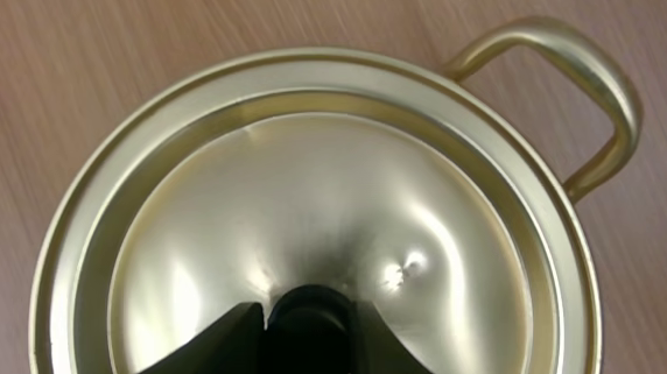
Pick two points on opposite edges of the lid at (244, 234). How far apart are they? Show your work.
Actual size ≈ 16.0 cm
Edges: (56, 216), (591, 269)
Size in the image = √((591 - 56)² + (269 - 216)²) = 538 px
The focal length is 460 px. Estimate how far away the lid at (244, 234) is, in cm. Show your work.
Distance from the camera = focal length × actual size / size in the image = 460 × 16.0 / 538 = 13.7 cm
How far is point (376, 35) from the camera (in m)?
0.203
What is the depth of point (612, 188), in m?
0.202
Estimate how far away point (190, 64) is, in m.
0.205
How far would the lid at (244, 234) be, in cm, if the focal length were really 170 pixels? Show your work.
Distance from the camera = focal length × actual size / size in the image = 170 × 16.0 / 538 = 5.1 cm
